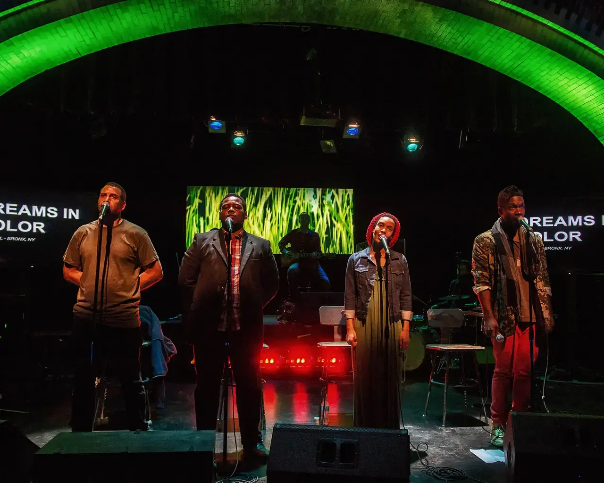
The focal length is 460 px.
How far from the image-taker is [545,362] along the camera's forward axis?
3.60 meters

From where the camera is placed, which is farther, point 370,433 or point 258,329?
point 258,329

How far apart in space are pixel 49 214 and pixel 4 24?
14.5 feet

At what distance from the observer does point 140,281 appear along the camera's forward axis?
11.6ft

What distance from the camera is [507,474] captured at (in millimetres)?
2865

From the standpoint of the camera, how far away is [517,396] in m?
3.66

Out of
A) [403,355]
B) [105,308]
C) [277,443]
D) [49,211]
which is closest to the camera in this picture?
[277,443]

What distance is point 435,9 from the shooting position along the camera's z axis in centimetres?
436

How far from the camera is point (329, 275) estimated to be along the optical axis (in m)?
10.5

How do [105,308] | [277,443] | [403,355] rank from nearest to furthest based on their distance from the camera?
[277,443] → [105,308] → [403,355]

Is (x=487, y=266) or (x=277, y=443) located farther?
(x=487, y=266)

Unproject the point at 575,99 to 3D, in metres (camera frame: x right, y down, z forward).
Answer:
(2.79, -1.44, 4.73)

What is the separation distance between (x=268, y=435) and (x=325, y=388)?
27.2 inches

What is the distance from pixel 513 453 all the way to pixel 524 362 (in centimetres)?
128

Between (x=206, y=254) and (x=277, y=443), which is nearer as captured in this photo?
(x=277, y=443)

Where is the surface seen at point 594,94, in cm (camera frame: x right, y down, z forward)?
(283, -143, 450)

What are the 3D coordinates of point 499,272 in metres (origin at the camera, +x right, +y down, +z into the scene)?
(1.57, 0.25, 3.70)

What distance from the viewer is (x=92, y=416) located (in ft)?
10.7

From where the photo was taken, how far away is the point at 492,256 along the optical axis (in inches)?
148

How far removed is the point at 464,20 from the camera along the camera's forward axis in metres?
4.41

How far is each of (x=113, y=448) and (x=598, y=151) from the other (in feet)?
30.1

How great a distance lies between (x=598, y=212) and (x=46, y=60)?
821cm

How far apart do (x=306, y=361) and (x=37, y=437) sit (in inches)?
154
